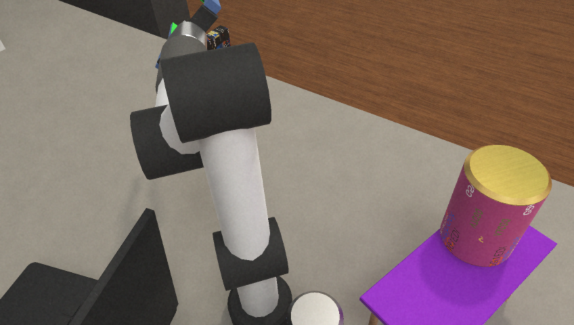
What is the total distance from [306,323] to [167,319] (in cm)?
21.1

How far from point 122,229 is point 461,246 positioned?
47.2 centimetres

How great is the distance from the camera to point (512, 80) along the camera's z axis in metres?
2.17

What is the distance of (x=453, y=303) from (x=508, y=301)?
170 mm

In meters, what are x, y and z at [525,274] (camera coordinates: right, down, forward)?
(0.243, 0.114, 0.424)

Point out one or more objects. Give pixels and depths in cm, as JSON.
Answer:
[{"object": "can", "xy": [493, 204], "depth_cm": 36.3}]

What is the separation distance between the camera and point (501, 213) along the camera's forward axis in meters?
0.37

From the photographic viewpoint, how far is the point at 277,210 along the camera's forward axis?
2.101 feet

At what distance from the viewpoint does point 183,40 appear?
1.426 feet

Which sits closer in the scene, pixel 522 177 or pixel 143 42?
pixel 522 177

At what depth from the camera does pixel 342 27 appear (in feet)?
8.65

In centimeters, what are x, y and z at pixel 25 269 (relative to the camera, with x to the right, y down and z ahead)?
(-36.0, 14.8, 57.4)

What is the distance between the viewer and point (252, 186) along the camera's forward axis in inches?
13.56

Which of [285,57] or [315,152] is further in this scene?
[285,57]

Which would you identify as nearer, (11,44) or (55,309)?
(55,309)

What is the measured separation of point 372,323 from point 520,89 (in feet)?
6.75

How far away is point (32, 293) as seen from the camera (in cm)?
54.9

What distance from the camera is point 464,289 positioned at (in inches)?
16.37
